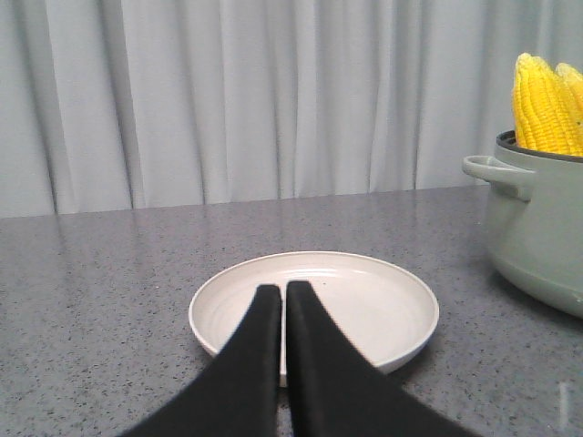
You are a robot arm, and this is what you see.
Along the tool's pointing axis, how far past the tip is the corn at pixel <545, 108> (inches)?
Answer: 11.7 inches
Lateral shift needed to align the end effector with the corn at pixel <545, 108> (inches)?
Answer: right by 9.3 inches
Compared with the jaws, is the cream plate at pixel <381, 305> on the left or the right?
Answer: right
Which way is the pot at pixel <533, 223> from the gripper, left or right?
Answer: right
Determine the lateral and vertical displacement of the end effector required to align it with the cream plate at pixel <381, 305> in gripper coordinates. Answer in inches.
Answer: right by 3.5 inches / down by 6.1 inches
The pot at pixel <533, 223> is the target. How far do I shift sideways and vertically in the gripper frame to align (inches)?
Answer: right by 7.9 inches / down by 3.1 inches
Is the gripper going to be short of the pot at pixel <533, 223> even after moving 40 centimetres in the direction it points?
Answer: no
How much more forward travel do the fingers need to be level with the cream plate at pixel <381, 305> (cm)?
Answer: 22.6 centimetres
